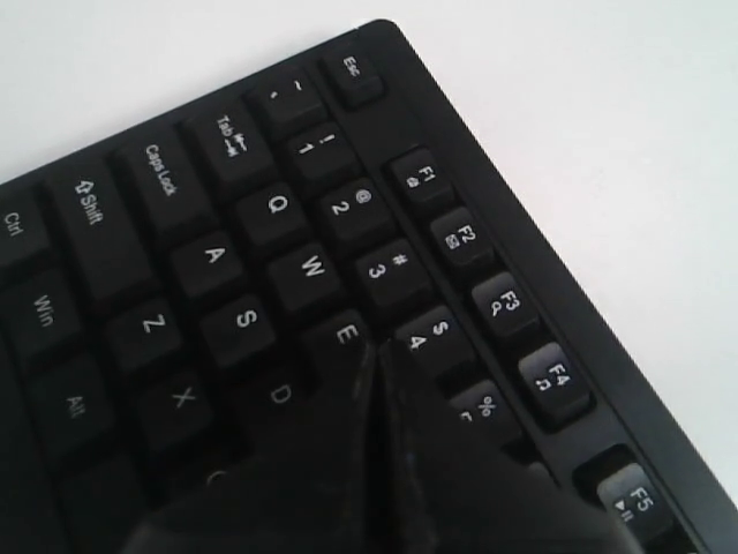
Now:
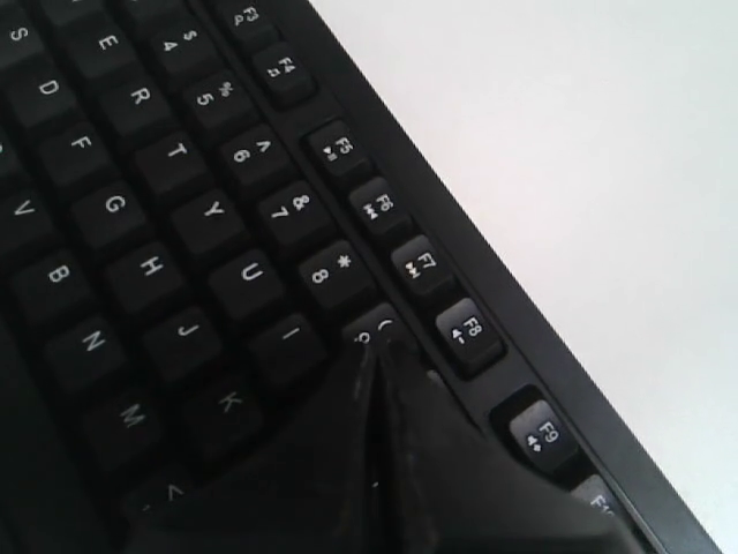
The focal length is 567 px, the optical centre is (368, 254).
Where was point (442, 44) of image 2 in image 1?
[707, 299]
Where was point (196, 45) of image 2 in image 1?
[448, 341]
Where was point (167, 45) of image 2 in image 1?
[414, 340]
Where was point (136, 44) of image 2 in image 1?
[376, 333]
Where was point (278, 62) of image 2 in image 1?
[548, 370]
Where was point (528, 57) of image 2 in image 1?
out of view
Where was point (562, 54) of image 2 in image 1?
out of view
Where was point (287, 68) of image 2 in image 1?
[559, 378]
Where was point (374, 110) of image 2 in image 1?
[669, 438]
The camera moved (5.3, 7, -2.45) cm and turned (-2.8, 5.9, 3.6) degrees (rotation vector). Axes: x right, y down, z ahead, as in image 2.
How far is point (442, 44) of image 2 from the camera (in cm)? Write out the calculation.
Match in image 1: (707, 299)
Lens distortion: small
Corrected for the turn = (707, 299) rotated by (2.8, -5.9, -3.6) degrees = (633, 251)
Shift in y = 251 - 44 = 207 px
Pixels from centre = 251 - 254 = -3 px
Depth = (focal length * move down - pixels from centre * move ahead) / shift = (567 * 7 - (-3) * (-2.45)) / 207 = (3969 - 7.35) / 207 = 3961.65 / 207 = 19.1 cm
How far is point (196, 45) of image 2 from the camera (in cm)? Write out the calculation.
Match in image 1: (448, 341)
Lens distortion: small
Corrected for the turn = (448, 341) rotated by (2.8, -5.9, -3.6) degrees = (393, 309)
Shift in y = 309 - 45 = 264 px
Pixels from centre = 309 - 254 = 55 px
Depth = (focal length * move down - pixels from centre * move ahead) / shift = (567 * 7 - 55 * (-2.45)) / 264 = (3969 - (-134.75)) / 264 = 4103.75 / 264 = 15.5 cm
